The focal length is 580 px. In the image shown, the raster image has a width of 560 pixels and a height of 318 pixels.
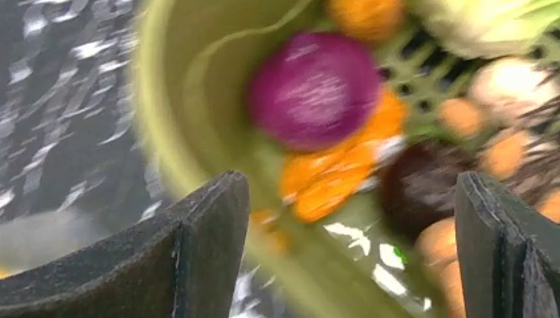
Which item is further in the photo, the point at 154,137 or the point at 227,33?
the point at 227,33

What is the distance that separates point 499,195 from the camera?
0.115 m

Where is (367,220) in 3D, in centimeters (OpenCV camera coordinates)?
(5.1, 3.5, 33.2)

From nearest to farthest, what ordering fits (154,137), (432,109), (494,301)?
1. (494,301)
2. (154,137)
3. (432,109)

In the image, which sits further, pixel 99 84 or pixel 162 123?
pixel 99 84

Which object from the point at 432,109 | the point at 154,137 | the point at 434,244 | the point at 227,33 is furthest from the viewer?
the point at 432,109

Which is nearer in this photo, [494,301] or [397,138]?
[494,301]

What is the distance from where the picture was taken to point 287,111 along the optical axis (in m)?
0.298

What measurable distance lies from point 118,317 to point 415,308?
0.268 metres

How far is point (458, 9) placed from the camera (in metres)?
0.288

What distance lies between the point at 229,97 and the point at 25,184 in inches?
6.83

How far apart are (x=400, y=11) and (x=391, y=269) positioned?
0.478 feet

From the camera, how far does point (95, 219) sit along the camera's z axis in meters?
0.390

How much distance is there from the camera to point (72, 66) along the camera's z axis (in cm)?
40.6

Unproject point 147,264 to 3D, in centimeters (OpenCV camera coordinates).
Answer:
(-1.9, 1.5, 9.0)

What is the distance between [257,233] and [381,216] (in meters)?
0.112

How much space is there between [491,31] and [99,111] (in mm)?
256

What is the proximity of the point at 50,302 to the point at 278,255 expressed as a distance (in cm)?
14.2

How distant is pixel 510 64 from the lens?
1.015 feet

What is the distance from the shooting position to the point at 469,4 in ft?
0.929

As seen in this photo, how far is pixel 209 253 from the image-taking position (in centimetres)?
11.7

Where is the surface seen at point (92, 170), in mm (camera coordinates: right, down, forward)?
(-117, 6, 395)

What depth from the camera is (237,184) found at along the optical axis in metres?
0.140
